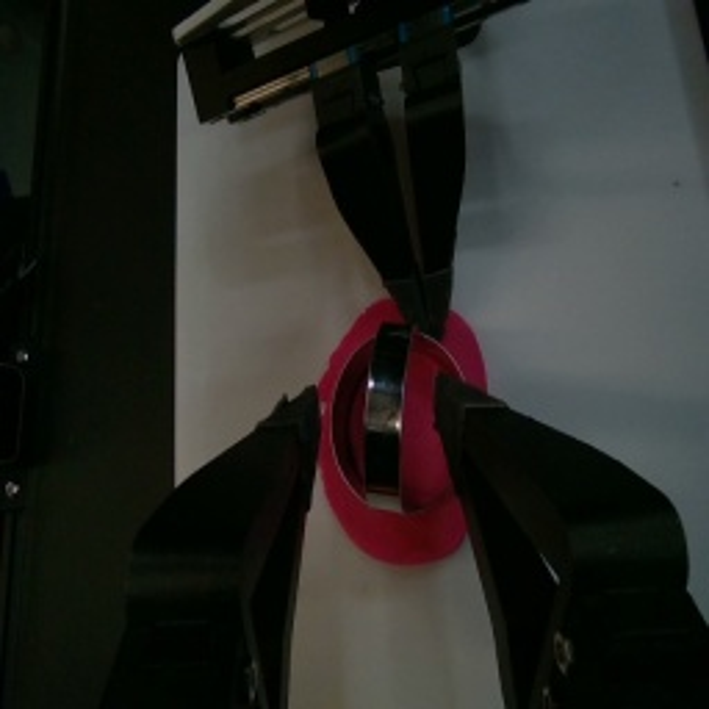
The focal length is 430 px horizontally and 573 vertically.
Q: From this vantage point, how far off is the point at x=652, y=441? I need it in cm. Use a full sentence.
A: The distance from the camera to the point at x=652, y=441 comes out to 18.2 centimetres.
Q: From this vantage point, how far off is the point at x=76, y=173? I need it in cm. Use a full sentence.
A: The distance from the camera to the point at x=76, y=173 comes out to 27.7 centimetres.
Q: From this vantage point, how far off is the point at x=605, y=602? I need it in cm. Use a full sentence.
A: The distance from the camera to the point at x=605, y=602 comes out to 7.0 centimetres.
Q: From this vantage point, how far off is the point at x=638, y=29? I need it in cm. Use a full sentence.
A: The distance from the camera to the point at x=638, y=29 comes out to 21.2 centimetres.
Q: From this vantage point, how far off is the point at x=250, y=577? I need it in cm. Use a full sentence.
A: The distance from the camera to the point at x=250, y=577 comes out to 7.4 centimetres.
